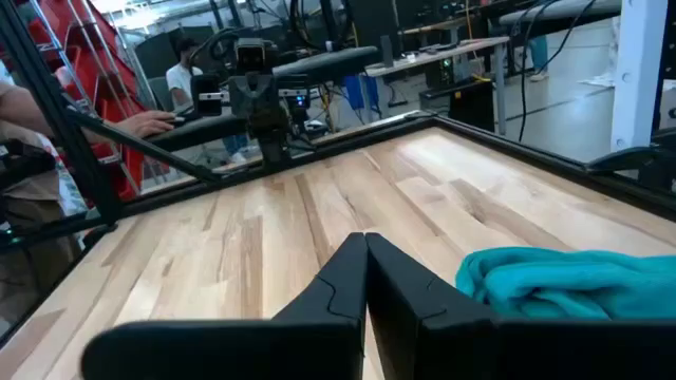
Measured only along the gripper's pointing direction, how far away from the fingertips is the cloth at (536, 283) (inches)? 4.2 in
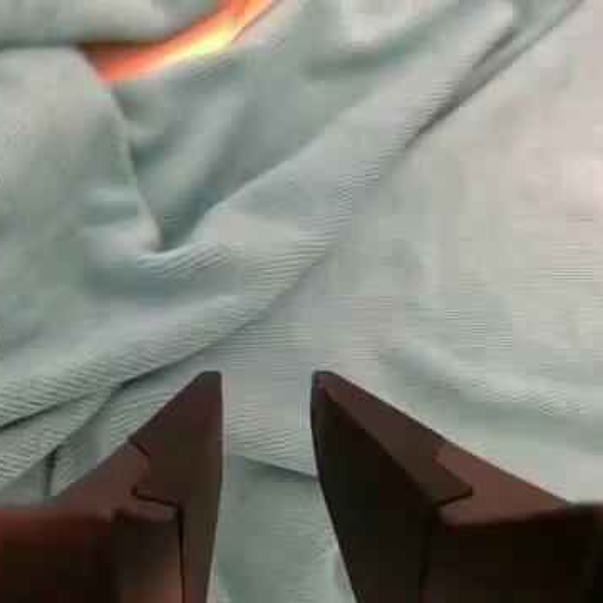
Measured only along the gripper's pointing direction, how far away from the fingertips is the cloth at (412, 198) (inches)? 4.6 in
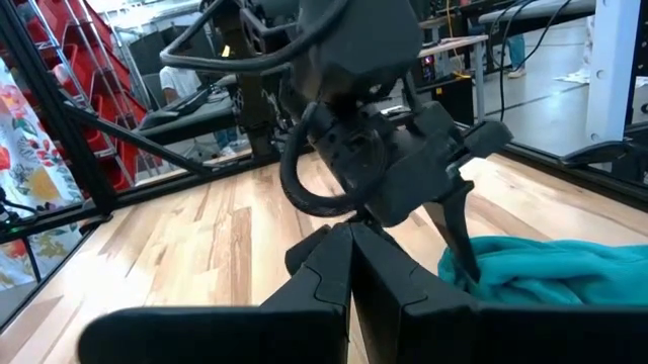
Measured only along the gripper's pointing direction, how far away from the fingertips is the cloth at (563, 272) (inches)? 4.3 in
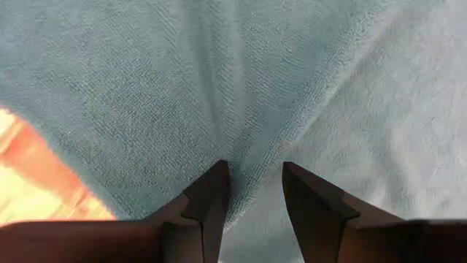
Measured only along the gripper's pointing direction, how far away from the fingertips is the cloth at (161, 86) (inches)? 0.4 in
